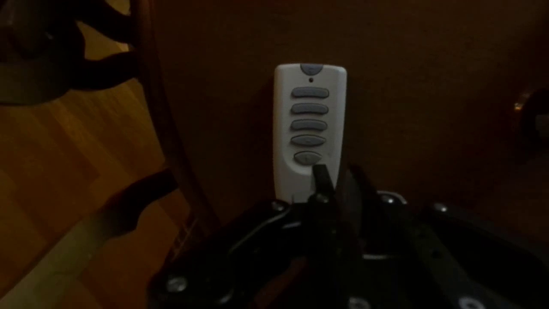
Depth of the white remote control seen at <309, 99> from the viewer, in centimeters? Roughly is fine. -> about 20 cm
